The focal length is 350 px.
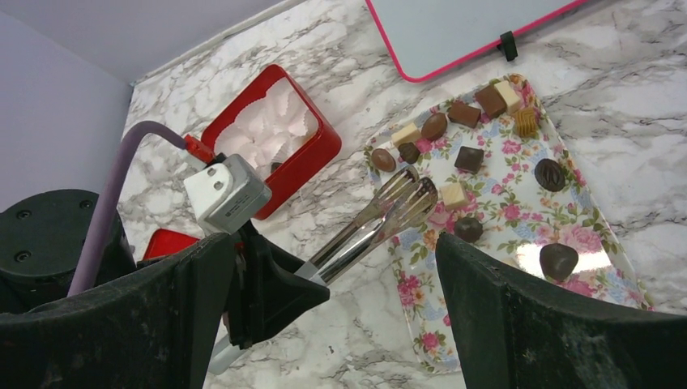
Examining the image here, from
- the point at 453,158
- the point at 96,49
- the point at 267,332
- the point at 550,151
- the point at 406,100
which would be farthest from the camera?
the point at 96,49

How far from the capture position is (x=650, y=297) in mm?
292

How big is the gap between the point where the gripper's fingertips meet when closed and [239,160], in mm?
118

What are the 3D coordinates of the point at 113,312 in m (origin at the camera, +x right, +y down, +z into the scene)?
(-0.049, 0.024, 0.073)

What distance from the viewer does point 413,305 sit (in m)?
0.390

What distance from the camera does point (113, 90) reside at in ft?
2.959

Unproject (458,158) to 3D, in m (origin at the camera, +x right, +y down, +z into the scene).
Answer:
(0.129, -0.044, 0.403)

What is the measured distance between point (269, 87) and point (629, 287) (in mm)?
537

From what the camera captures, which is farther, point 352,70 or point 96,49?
point 96,49

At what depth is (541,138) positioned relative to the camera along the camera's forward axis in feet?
1.258

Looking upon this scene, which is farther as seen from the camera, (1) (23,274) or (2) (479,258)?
(1) (23,274)

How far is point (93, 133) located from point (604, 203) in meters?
1.009

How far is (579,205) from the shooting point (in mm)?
347

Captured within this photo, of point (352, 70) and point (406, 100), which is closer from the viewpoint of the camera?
point (406, 100)

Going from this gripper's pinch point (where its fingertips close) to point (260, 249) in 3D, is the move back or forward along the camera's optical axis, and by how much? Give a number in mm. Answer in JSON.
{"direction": "forward", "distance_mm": 107}

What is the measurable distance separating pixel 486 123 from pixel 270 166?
12.34 inches

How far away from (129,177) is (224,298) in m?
0.764

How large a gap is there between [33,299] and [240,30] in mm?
705

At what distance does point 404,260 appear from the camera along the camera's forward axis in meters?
0.414

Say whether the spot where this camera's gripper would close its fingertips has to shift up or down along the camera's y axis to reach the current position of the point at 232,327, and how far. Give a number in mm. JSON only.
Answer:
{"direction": "down", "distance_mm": 84}

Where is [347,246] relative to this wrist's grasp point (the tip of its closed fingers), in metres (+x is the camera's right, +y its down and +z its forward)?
(0.007, 0.031, 0.204)

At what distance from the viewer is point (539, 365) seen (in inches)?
2.76

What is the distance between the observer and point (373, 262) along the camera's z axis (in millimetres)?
435

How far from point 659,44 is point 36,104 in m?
1.060

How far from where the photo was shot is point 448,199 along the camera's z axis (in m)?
0.396

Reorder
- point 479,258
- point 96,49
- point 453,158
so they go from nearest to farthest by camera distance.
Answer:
point 479,258
point 453,158
point 96,49

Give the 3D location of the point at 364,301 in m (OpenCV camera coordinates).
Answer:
(0.024, 0.126, 0.425)
